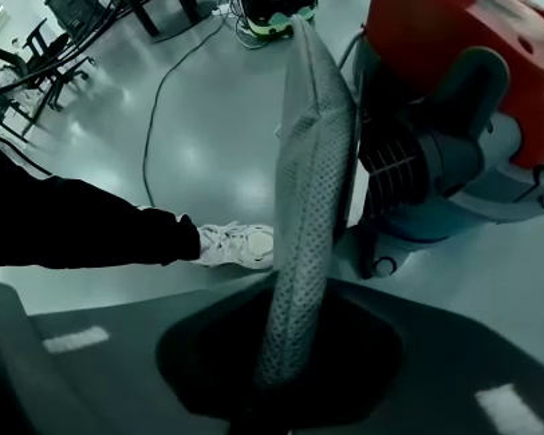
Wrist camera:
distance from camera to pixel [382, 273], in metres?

0.348

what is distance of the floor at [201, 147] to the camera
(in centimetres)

63.1

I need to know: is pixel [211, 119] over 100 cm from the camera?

No

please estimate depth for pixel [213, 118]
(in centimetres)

64.8

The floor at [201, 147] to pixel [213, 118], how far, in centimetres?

12.2

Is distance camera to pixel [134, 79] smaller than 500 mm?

No

